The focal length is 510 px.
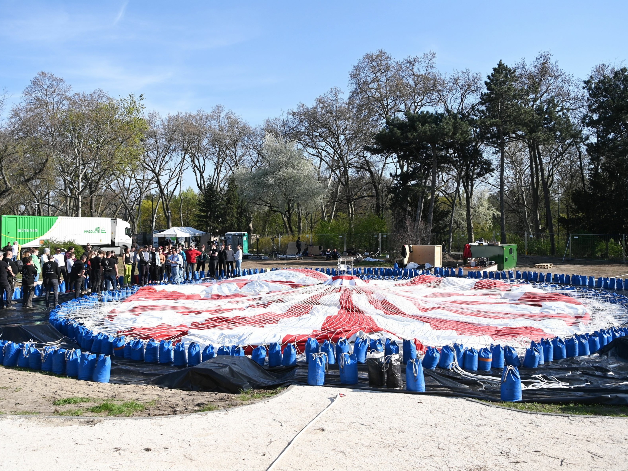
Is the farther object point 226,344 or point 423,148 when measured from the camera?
point 423,148

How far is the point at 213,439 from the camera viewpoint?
198 inches

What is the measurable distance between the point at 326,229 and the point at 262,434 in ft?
113

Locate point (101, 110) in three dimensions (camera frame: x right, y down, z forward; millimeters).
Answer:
(-15360, -9046, 37007)

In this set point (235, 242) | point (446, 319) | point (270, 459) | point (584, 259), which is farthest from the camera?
point (235, 242)

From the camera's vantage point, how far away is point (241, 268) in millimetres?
22765

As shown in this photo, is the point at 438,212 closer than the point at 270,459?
No

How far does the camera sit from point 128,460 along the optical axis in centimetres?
452

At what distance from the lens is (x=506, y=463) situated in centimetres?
444

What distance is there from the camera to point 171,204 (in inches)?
2964

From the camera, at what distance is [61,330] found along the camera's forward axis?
10837mm

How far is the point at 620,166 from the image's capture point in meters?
32.9

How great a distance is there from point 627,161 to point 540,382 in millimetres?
28293

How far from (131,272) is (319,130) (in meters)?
29.1

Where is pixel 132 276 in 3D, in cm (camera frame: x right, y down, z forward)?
(-659, 148, 1851)

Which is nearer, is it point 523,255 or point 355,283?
point 355,283

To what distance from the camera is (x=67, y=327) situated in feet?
35.0

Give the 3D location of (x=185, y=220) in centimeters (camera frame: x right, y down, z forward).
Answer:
(-1872, -217, 7452)

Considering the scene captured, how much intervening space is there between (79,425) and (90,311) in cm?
812

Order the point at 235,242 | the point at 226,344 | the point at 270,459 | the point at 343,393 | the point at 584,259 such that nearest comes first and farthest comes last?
the point at 270,459
the point at 343,393
the point at 226,344
the point at 584,259
the point at 235,242

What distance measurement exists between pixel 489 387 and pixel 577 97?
121ft

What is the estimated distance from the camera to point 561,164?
1797 inches

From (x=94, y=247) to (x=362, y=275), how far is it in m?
22.1
